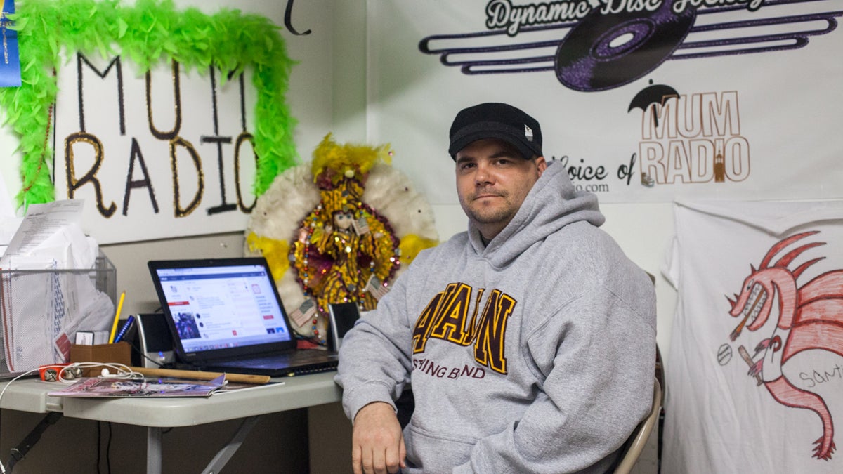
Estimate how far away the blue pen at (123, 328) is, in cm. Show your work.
Edge pixels: (132, 315), (115, 343)
True span parallel to the image plane ≈ 7.7 cm
Apparent span = √((132 − 115)² + (343 − 315)²) = 33 px
Focal length ≈ 850 px
Distance = focal length × true span / apparent span = 850 × 7.7 / 33 = 198.3 cm
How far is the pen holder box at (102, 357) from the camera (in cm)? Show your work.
Edge pixels: (69, 361), (131, 358)
True span parallel to the image plane ≈ 13.2 cm
Apparent span = √((131 − 69)² + (361 − 358)²) = 62 px
Distance = focal length × true span / apparent span = 850 × 13.2 / 62 = 181.0 cm
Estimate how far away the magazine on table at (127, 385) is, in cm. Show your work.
Edge pixels: (63, 388), (223, 386)
True span parallel to the image plane ≈ 30.4 cm
Apparent span = √((223 − 63)² + (388 − 386)²) = 160 px
Distance = focal length × true span / apparent span = 850 × 30.4 / 160 = 161.5 cm
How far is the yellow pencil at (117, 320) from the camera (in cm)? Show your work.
Edge pixels: (123, 291), (110, 344)
True span parallel to the image plane ≈ 12.8 cm
Apparent span = √((123 − 110)² + (344 − 291)²) = 55 px
Distance = focal length × true span / apparent span = 850 × 12.8 / 55 = 197.8 cm
